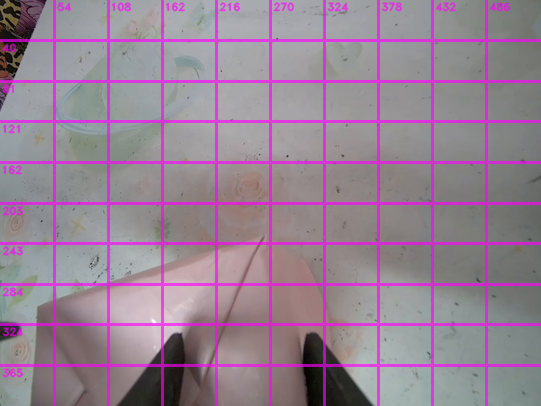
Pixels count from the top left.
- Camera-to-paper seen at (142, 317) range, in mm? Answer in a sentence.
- The distance between the lens and the paper seen at (142, 317) is 94 millimetres.
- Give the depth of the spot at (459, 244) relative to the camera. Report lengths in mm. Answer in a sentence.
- The z-distance from the camera to the spot at (459, 244) is 193 millimetres.
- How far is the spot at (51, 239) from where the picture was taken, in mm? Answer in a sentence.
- From where the picture was taken, the spot at (51, 239) is about 290 millimetres away.
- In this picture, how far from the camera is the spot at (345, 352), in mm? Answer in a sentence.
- From where the picture was taken, the spot at (345, 352) is about 190 millimetres away.
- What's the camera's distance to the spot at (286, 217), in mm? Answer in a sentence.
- The spot at (286, 217) sits 226 millimetres from the camera.
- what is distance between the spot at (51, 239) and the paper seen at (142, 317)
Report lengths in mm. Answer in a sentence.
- The 3D distance between the spot at (51, 239) and the paper seen at (142, 317) comes to 322 millimetres.
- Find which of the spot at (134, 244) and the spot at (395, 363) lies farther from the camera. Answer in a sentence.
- Between the spot at (134, 244) and the spot at (395, 363), the object deeper in the scene is the spot at (134, 244).
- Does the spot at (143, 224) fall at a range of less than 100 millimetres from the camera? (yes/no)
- no
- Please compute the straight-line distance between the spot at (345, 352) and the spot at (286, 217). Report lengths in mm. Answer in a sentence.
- The spot at (286, 217) lies at a distance from the spot at (345, 352) of about 116 millimetres.
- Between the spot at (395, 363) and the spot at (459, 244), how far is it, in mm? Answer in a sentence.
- The actual distance between the spot at (459, 244) and the spot at (395, 363) is close to 98 millimetres.
